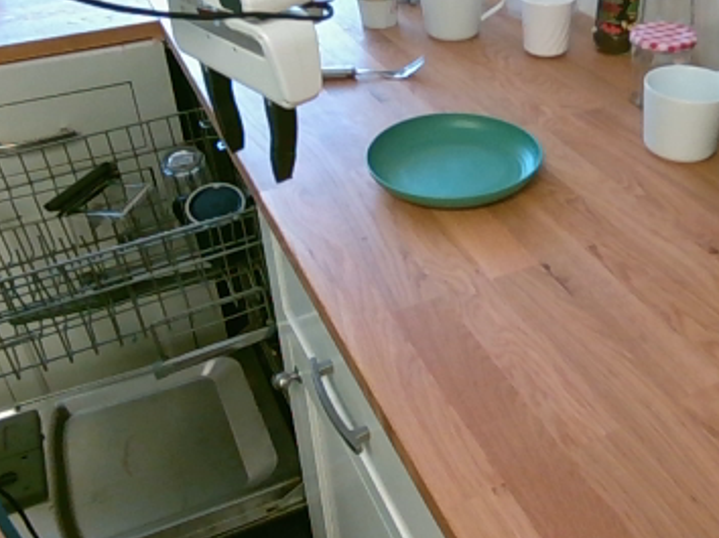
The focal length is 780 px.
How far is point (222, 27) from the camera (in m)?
0.695
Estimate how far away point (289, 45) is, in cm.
64.2
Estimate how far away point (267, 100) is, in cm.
69.8
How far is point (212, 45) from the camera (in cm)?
71.8
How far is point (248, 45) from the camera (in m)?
0.673
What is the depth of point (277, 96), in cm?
66.6
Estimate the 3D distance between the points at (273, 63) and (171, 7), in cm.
17.9
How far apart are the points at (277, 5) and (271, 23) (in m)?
0.016
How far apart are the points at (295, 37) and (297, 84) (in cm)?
3.9
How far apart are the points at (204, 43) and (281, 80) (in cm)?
13.2
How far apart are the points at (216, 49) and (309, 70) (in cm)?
11.4
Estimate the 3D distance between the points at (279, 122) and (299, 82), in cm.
6.6
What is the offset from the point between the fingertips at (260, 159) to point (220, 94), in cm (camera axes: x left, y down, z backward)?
3.6, -6.3, 1.5
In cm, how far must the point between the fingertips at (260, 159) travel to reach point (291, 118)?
8.6
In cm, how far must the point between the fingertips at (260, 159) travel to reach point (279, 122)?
8.7
